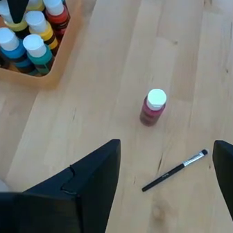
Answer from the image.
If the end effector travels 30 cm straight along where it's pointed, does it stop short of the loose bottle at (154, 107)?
no
